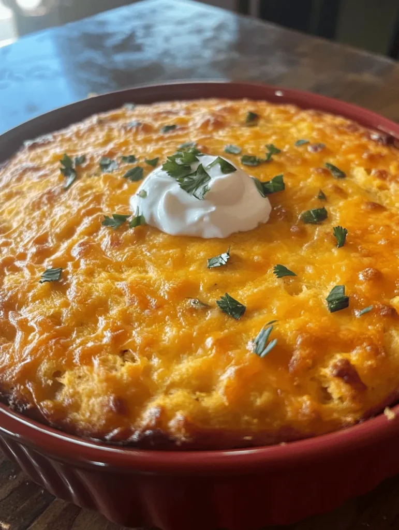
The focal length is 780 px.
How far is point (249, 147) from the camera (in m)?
0.438
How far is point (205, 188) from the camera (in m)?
0.376
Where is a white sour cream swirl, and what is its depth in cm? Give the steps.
Position in the image: (206, 213)
Edge pixels: (130, 201), (270, 205)
Apparent span = sqrt((270 - 130)**2 + (205 - 201)**2) = 140 px
Actual span ~ 6.8 cm
Depth = focal length * actual span / apparent span = 780 * 6.8 / 140 = 37.9 cm
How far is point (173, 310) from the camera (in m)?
0.344
